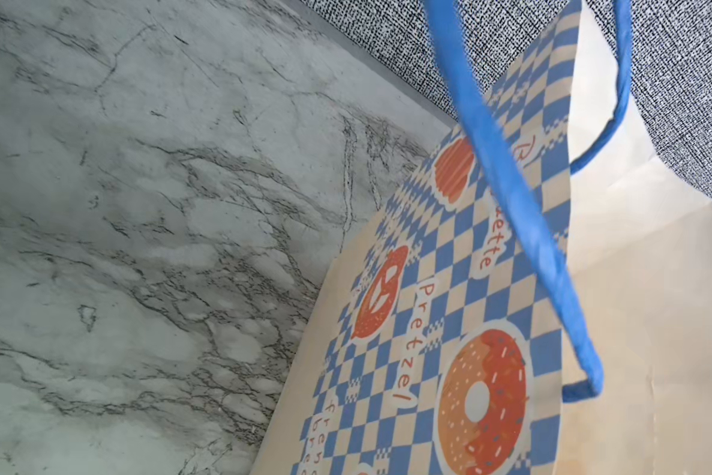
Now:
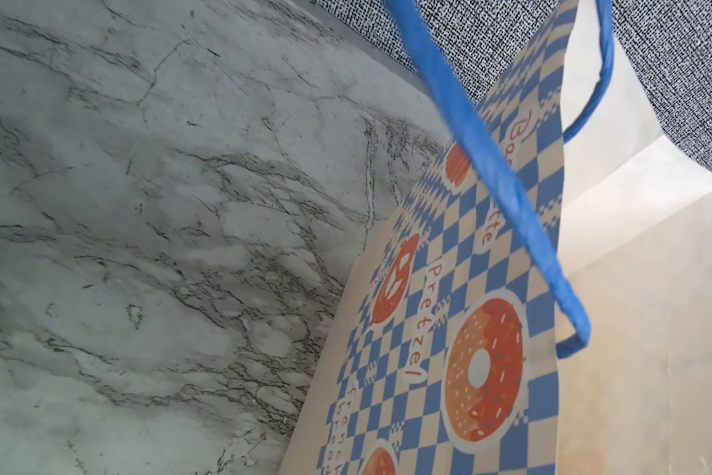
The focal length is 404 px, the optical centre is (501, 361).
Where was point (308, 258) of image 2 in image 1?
[281, 259]
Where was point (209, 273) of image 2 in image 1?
[172, 273]
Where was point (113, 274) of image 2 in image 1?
[62, 271]
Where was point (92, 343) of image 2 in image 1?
[38, 346]
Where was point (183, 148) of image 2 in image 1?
[146, 139]
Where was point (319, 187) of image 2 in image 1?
[294, 186]
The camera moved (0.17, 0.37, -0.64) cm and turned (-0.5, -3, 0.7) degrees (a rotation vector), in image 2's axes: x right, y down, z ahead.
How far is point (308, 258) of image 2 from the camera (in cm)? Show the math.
In image 1: (281, 259)
Lens distortion: small
Corrected for the turn = (281, 259) rotated by (0.5, 3, -0.7) degrees = (306, 261)
Parallax in y = 261 - 258 = 3 px, too small to triangulate
Estimated depth ≈ 34.3 cm
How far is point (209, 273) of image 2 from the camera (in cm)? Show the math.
In image 1: (172, 273)
Lens distortion: small
Corrected for the turn = (172, 273) rotated by (0.5, 3, -0.7) degrees = (204, 277)
Parallax in x = 204 - 209 = -5 px, too small to triangulate
Estimated depth ≈ 29.5 cm
